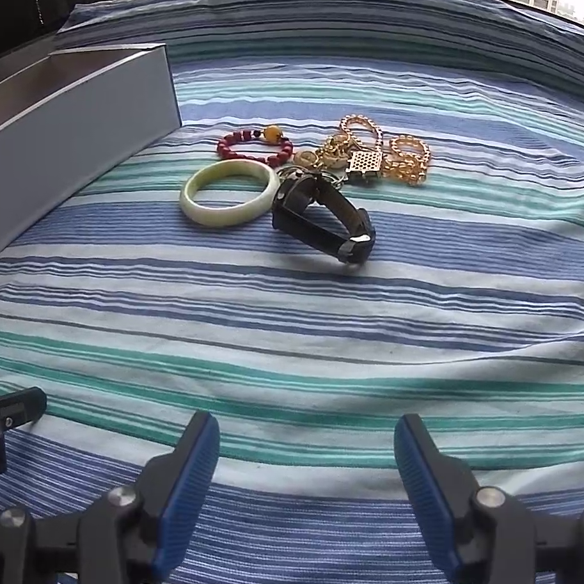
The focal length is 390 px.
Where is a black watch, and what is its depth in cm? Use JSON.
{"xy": [305, 189], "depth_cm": 25.7}
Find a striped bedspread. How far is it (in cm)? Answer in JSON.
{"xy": [583, 327], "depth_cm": 21.5}
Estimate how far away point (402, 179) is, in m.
0.311
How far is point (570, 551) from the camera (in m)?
0.060
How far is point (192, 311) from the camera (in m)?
0.230
